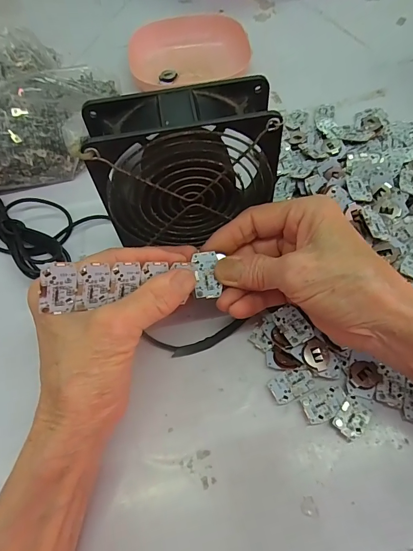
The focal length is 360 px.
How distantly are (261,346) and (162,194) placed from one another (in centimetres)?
12.5

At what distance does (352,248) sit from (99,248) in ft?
0.699

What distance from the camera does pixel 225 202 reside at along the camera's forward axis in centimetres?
25.8

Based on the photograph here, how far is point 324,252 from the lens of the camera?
0.195m

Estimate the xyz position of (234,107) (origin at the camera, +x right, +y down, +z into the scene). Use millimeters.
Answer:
(18, -107, 229)

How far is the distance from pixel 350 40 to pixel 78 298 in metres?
0.468

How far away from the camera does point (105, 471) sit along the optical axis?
8.66 inches

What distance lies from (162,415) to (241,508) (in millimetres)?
71

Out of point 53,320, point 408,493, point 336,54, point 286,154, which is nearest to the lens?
point 53,320

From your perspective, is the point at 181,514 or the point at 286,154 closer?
the point at 181,514

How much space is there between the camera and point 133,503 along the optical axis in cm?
21.3

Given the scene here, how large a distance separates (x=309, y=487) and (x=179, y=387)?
0.099m

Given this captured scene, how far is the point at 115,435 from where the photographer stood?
23.0 centimetres

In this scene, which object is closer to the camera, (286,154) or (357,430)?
(357,430)

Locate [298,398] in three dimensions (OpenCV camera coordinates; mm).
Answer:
(59, 79, 233)

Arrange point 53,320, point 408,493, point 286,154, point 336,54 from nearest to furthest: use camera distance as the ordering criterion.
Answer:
point 53,320, point 408,493, point 286,154, point 336,54

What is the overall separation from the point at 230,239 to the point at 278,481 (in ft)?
0.492

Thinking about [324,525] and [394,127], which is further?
[394,127]

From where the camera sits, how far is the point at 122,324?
0.607 feet

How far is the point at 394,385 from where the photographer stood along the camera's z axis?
0.233m

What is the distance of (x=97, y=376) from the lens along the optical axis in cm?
18.0

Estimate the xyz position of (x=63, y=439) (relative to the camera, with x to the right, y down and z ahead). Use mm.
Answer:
(-70, 80, 176)

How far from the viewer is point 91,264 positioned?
0.191m
